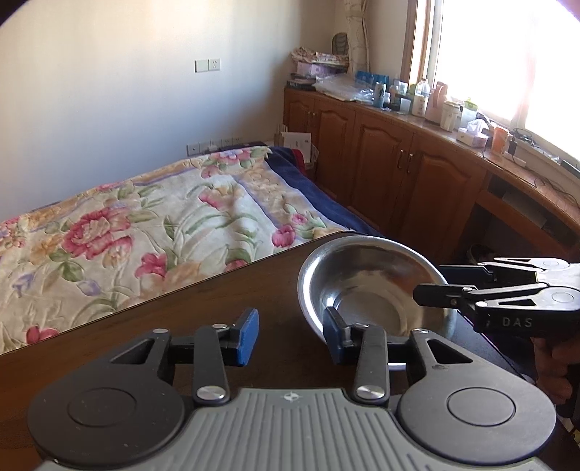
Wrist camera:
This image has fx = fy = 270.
Prompt: From where this photo was taken, how far away is the steel bowl at pixel <373, 286>? (Unit: centimetres)
Response: 22.5

Prompt: quick check: the dark table at pixel <217, 308> or pixel <436, 252> closer to cam?
Response: dark table at pixel <217, 308>

Prompt: What's the z-distance of pixel <421, 206> from the camera? (Unit: centimetres)
Response: 114.8

Prompt: Depth comparison between pixel <186, 47> and pixel <88, 370>: which is farther?
Response: pixel <186, 47>

Prompt: Need the farther of pixel <187, 460> and pixel <318, 65> from the camera.
Response: pixel <318, 65>

Prompt: What distance is pixel <207, 220> from the camera at? (Unit: centimetres)
Response: 77.1

